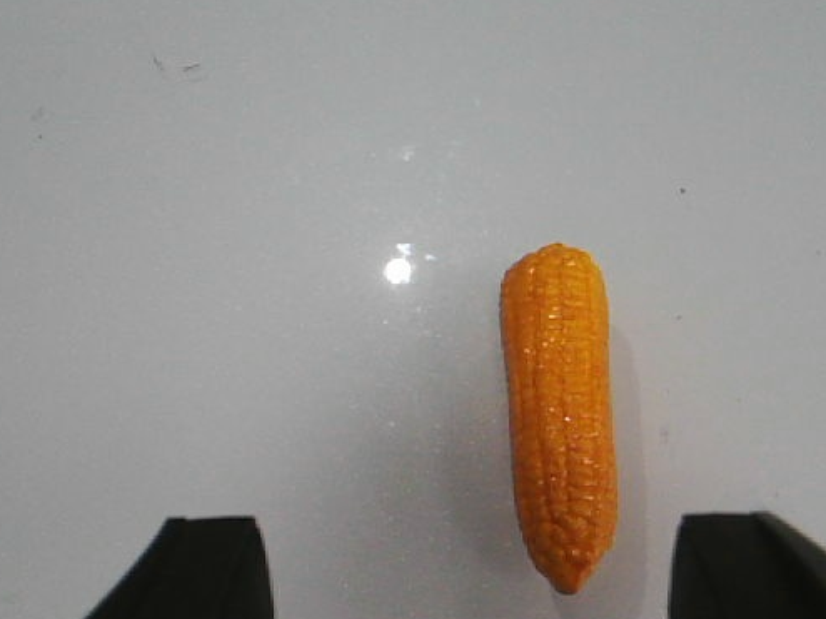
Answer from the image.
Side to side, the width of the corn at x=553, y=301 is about 37 mm.
